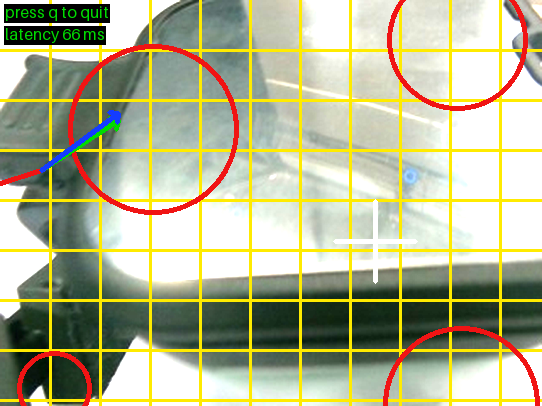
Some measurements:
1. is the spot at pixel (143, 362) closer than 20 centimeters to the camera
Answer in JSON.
{"answer": true}
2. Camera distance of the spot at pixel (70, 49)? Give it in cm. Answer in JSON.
{"answer_cm": 24.4}
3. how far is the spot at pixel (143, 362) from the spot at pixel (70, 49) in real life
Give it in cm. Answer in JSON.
{"answer_cm": 21.3}
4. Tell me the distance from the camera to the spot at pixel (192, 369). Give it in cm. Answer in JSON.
{"answer_cm": 11.8}
